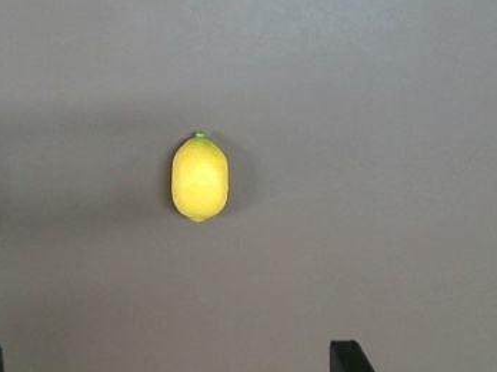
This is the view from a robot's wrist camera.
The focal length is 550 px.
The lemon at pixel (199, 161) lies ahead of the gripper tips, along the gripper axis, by 400 millimeters.
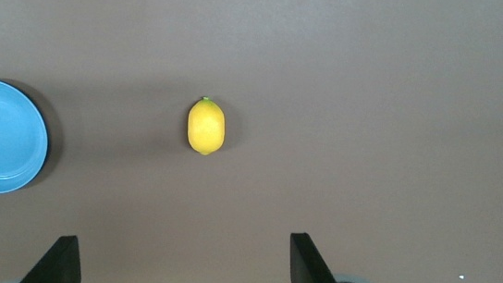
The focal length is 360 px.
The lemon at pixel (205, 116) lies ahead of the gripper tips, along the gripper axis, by 397 millimeters.
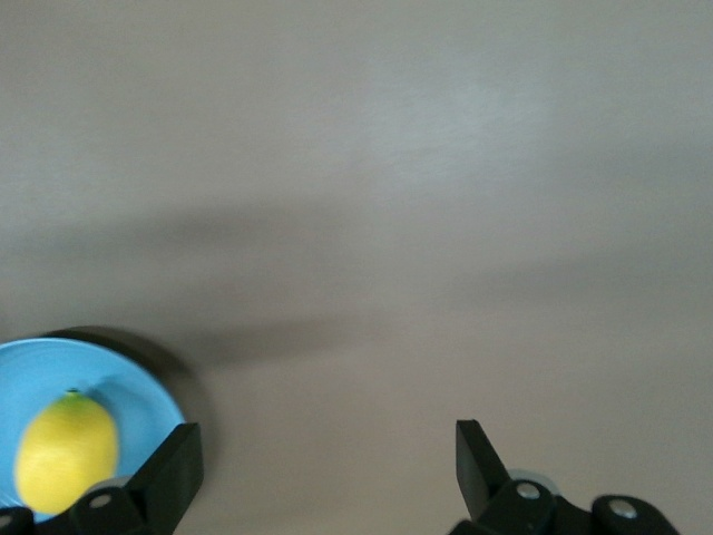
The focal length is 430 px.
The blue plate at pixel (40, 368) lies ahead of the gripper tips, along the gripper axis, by 180 millimeters.
